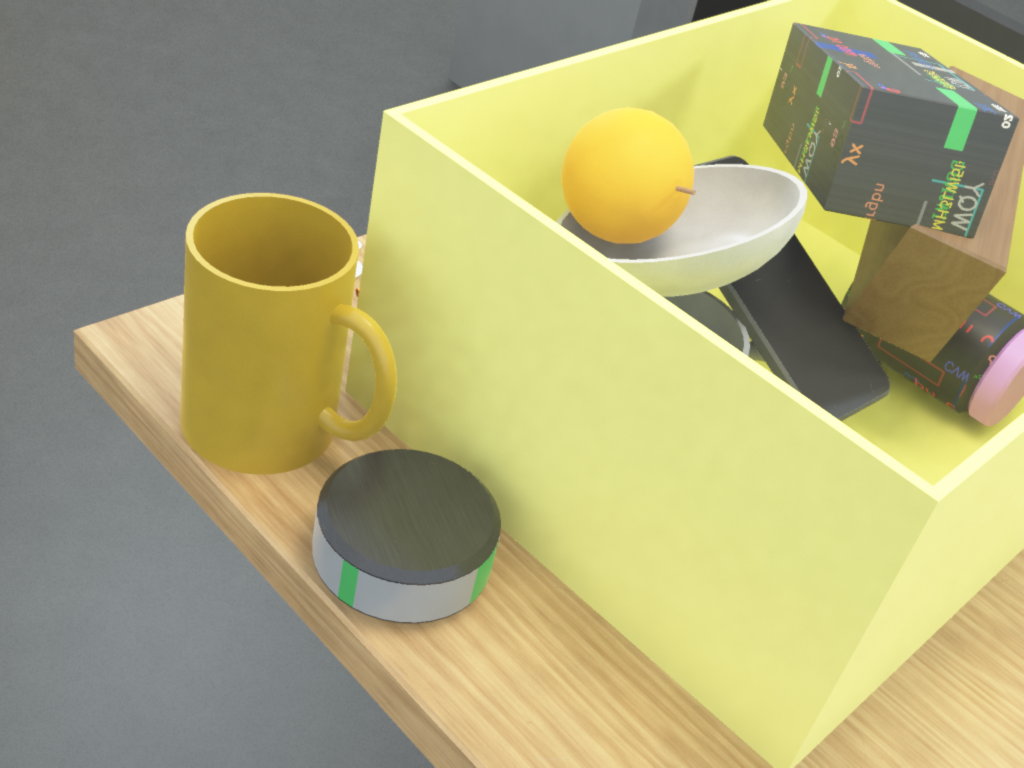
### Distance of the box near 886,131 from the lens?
around 61.5 cm

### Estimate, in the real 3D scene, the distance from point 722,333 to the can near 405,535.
around 20.7 cm

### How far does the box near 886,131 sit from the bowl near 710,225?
around 9.5 cm

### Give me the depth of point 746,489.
around 51.4 cm

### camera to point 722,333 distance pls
around 67.3 cm

